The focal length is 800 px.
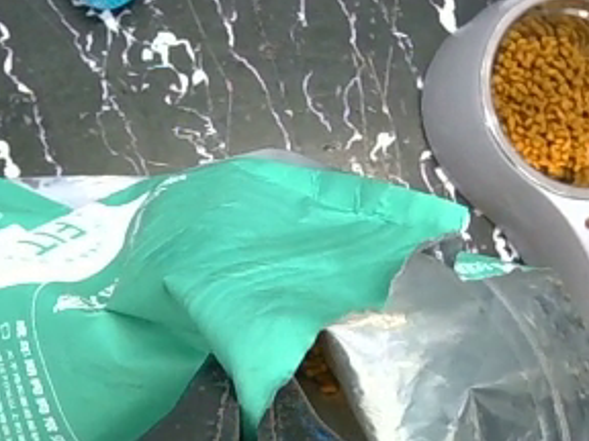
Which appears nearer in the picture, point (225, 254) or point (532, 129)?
point (225, 254)

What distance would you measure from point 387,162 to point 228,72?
11.7 cm

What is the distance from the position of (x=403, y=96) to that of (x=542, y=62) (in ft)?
0.304

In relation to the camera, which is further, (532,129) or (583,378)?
(532,129)

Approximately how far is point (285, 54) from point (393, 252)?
366 millimetres

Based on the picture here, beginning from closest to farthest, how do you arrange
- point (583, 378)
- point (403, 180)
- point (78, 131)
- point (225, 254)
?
1. point (225, 254)
2. point (583, 378)
3. point (78, 131)
4. point (403, 180)

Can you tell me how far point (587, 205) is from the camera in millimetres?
494

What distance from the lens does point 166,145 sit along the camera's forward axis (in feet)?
1.622

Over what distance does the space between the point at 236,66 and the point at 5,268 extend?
1.143ft

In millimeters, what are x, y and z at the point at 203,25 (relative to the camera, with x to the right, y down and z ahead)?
(-58, -123, 511)

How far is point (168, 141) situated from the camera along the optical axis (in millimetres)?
495

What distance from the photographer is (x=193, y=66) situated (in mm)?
506

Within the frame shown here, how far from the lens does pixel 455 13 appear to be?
55.2cm

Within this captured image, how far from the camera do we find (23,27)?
48.6 cm

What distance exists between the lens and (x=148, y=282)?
0.541 feet

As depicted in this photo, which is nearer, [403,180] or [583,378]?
[583,378]

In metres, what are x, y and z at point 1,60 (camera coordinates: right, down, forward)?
(-0.176, -0.096, 0.480)

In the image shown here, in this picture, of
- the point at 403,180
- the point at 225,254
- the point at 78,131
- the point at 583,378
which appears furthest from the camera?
the point at 403,180

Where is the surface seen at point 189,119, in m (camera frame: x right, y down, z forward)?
(-0.066, -0.062, 0.500)

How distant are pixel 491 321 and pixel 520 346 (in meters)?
0.010

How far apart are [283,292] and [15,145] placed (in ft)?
1.199

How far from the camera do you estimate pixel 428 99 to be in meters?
0.529

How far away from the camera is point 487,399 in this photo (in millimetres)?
182
